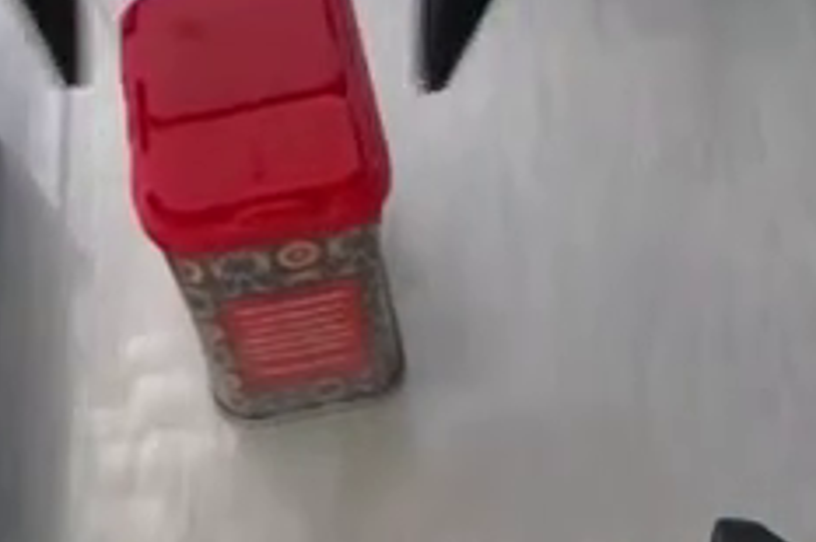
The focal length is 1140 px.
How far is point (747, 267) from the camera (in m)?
0.280
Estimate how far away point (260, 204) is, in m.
0.199
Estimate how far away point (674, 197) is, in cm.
29.3
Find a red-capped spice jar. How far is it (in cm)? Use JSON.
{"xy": [253, 120], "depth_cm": 20.4}
